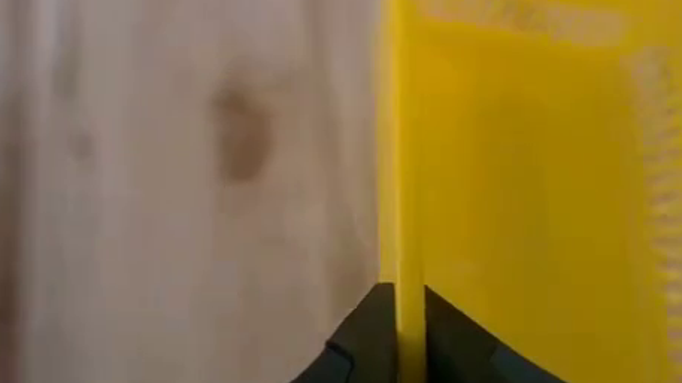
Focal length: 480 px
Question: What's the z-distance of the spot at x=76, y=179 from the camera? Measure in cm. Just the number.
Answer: 14.9

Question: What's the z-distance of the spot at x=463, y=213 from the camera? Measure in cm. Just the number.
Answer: 15.4

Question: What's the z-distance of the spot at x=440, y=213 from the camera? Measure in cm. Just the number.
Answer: 15.3

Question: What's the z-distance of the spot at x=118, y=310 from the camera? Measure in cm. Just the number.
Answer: 14.0

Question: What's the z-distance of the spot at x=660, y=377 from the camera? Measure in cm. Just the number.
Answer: 15.3

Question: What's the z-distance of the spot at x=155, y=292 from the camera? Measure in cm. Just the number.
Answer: 14.2

